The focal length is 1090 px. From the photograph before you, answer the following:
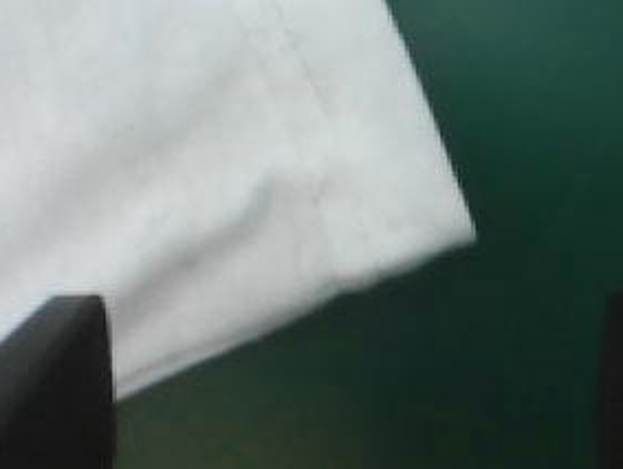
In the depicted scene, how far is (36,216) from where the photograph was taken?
0.162m

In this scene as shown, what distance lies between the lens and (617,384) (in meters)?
0.114

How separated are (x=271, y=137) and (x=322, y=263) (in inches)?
0.81

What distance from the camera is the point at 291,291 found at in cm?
16.6

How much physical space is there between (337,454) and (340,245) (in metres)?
0.034

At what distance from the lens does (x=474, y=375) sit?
172 mm

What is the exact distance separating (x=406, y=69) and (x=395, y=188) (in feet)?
0.059

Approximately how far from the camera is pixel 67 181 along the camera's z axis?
6.34 inches

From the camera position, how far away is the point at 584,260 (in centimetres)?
16.7

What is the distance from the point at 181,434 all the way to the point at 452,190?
0.056 meters

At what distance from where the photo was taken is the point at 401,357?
17.1cm

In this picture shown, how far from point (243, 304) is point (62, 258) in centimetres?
2.7

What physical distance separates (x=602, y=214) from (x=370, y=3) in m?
0.048

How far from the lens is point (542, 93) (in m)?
0.160

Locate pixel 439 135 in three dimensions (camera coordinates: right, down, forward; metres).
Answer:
(0.019, -0.015, 0.161)

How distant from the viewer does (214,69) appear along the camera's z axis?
15.7 cm

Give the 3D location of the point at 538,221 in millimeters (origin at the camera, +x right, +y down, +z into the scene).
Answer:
(34, -2, 165)

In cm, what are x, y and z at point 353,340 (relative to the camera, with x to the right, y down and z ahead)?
(0.6, 1.6, 17.0)
